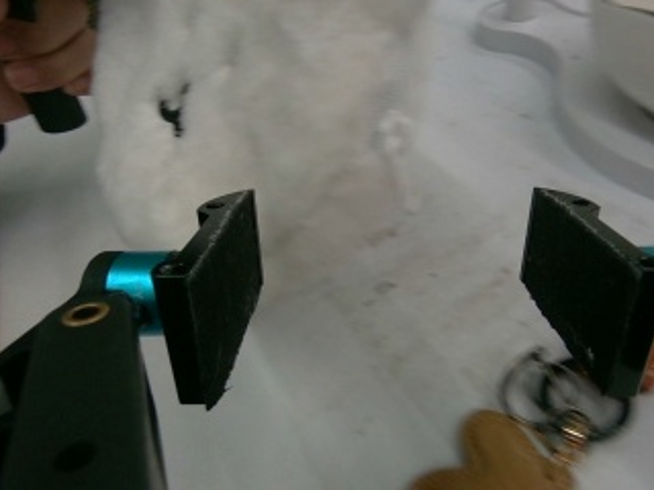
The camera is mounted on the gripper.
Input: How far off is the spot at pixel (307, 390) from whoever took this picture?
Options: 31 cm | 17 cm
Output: 17 cm
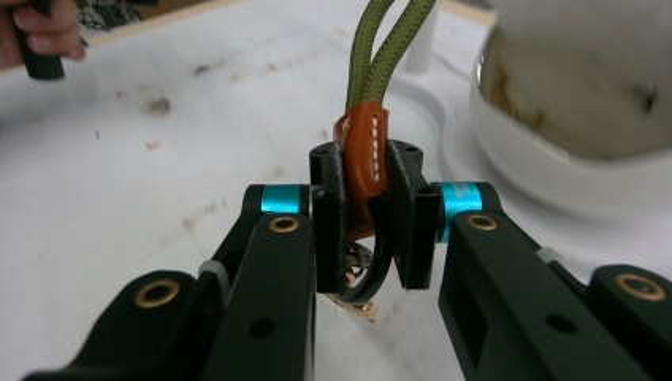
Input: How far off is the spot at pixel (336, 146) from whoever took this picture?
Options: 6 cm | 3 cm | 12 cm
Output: 12 cm
